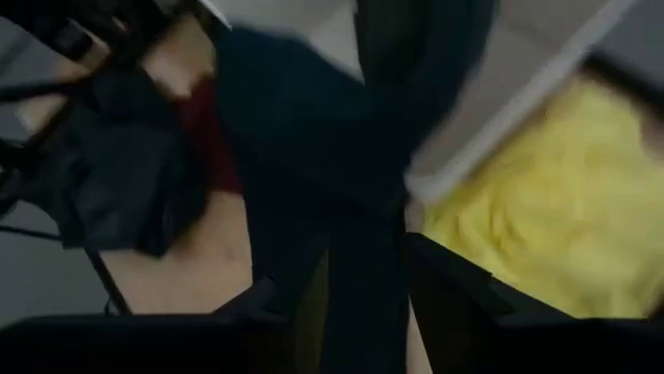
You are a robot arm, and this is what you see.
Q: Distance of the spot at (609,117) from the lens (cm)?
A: Maybe 32.4cm.
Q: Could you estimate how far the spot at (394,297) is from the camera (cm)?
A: The depth is 38.2cm.
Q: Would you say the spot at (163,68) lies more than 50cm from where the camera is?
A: yes
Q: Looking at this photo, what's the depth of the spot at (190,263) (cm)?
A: Its depth is about 53.9cm.
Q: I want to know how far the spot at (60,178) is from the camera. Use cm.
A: 52.1cm from the camera.
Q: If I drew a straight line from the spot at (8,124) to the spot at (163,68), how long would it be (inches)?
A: 15.8in or so.
